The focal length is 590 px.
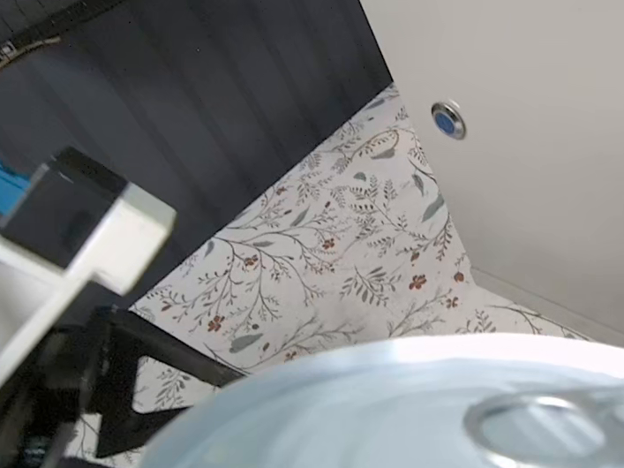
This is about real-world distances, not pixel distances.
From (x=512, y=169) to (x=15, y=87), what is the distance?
505 mm

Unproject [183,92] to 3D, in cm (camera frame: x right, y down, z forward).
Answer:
(-13.6, -15.2, 73.2)

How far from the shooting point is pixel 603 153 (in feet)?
0.90

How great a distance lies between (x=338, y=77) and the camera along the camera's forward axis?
2.719ft

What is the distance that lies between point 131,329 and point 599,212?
0.807 ft

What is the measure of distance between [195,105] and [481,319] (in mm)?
432

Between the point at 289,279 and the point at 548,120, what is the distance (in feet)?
1.22

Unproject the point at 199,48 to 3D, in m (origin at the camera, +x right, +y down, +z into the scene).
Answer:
(-0.119, -0.200, 0.726)

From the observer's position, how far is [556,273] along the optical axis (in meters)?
0.39

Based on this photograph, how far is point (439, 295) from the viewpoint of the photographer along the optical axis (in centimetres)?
50.9

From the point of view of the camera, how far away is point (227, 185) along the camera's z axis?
79.5 cm

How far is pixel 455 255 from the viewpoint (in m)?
0.53

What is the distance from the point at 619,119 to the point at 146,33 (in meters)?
0.56

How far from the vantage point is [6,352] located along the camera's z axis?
0.810 feet

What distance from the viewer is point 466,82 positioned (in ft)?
1.07

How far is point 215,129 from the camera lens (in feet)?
2.51

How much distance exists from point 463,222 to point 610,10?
0.24 metres

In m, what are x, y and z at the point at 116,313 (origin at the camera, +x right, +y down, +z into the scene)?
(-0.088, 0.034, 0.329)
